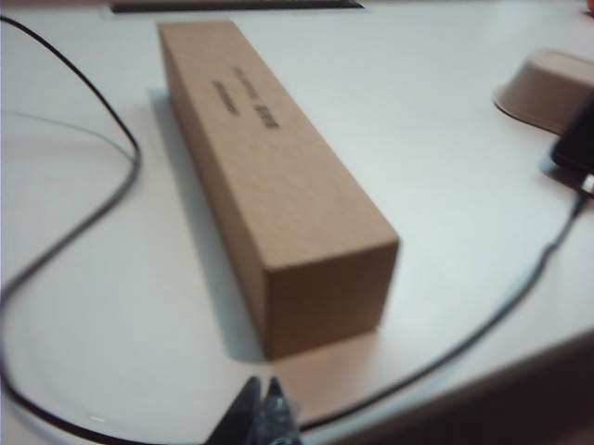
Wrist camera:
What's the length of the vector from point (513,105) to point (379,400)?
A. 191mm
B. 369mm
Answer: B
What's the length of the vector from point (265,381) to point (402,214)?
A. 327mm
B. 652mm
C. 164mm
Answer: C
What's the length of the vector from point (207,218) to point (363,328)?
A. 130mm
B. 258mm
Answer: A
